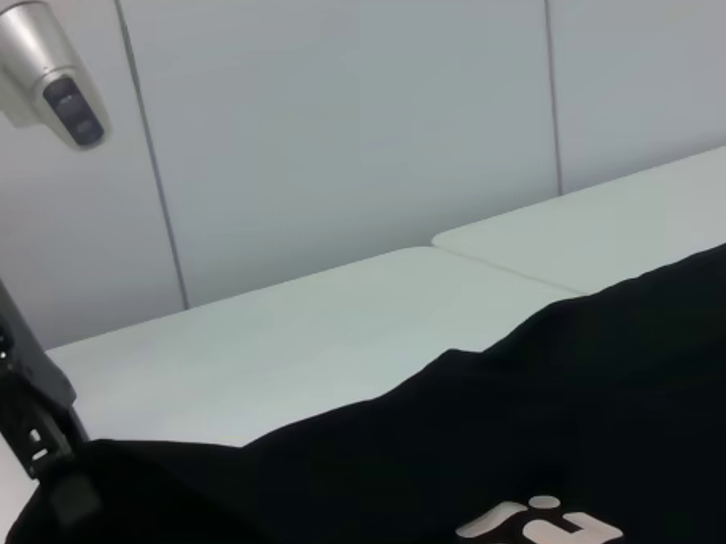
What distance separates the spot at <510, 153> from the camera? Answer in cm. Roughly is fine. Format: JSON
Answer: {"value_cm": 97}
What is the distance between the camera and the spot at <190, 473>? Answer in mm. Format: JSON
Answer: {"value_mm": 448}
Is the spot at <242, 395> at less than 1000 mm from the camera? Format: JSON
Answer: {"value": true}
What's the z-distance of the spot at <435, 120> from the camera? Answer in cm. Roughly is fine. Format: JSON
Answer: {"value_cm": 93}
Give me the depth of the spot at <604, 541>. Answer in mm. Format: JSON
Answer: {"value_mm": 399}
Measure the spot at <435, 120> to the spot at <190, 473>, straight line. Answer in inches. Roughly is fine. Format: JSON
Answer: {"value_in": 22}
